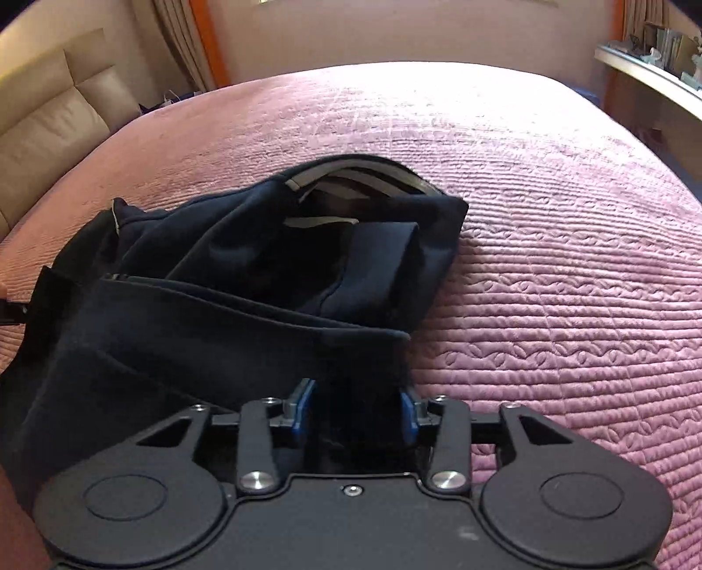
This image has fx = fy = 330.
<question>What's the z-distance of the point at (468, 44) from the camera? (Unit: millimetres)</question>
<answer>1323 mm</answer>
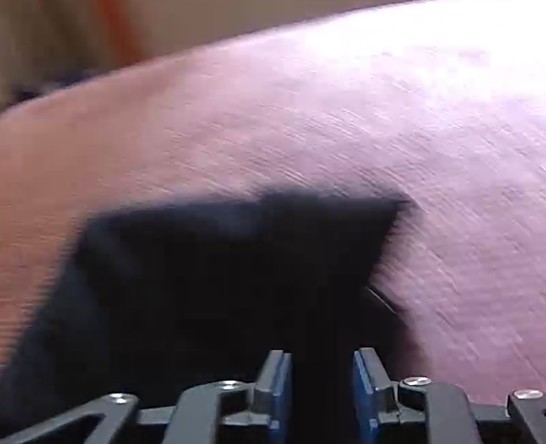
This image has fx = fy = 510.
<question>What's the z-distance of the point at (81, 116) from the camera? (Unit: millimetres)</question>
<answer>1107 mm</answer>
